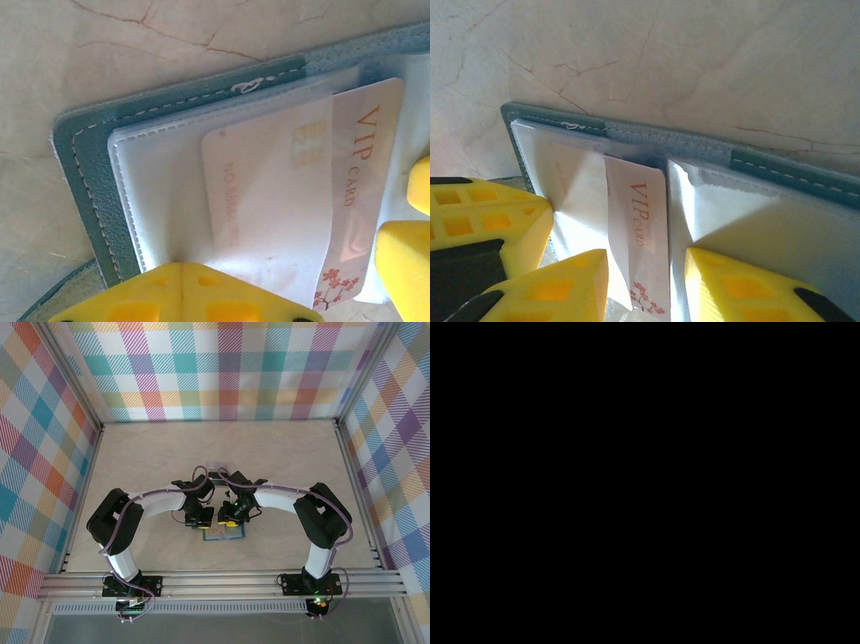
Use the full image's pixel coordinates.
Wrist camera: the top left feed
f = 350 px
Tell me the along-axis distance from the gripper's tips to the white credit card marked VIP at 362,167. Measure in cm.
Depth-wise, along the approach, the white credit card marked VIP at 362,167 lies in front of the fingers by 1.5 centimetres.

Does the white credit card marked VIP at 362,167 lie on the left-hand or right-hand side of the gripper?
Relative to the end effector, the white credit card marked VIP at 362,167 falls on the right.

